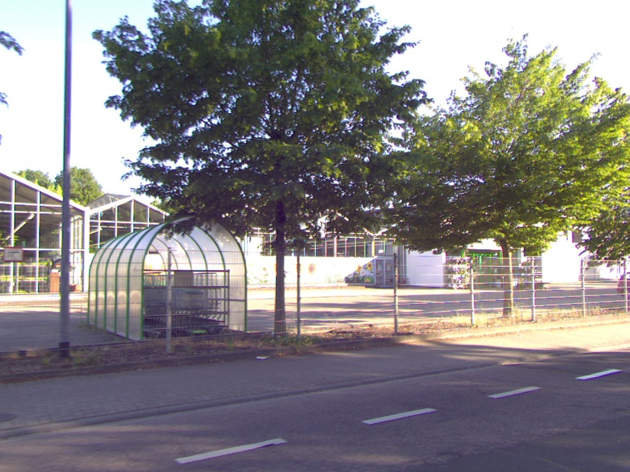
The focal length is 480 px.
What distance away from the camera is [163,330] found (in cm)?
883

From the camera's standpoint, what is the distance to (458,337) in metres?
10.7

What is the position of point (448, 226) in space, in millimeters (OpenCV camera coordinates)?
(3600, -249, 13716)

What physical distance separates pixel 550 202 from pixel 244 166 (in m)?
8.38

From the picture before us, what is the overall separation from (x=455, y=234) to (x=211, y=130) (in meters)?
7.47

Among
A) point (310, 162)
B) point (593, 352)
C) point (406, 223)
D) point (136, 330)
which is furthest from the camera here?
point (406, 223)

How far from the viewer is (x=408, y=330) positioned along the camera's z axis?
1043 cm

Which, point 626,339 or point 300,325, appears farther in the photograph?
point 626,339

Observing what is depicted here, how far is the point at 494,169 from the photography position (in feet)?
40.6

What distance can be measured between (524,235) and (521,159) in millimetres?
1764

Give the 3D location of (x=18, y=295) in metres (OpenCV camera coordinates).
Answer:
(-11.88, 2.27, 18.25)

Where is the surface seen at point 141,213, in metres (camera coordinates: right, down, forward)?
(-11.44, -1.45, 30.94)

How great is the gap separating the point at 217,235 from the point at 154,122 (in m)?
3.10

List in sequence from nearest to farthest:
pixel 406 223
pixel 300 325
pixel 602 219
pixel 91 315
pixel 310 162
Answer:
pixel 310 162, pixel 300 325, pixel 91 315, pixel 406 223, pixel 602 219

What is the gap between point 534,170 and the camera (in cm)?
1242

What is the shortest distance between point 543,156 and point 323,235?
18.9ft

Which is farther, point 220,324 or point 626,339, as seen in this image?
point 626,339

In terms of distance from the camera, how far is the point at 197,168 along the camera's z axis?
29.3 feet

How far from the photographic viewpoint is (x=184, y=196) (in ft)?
30.4

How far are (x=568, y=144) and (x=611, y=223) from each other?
776cm

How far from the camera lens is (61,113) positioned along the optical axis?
734 centimetres

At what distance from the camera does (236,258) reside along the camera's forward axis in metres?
10.5
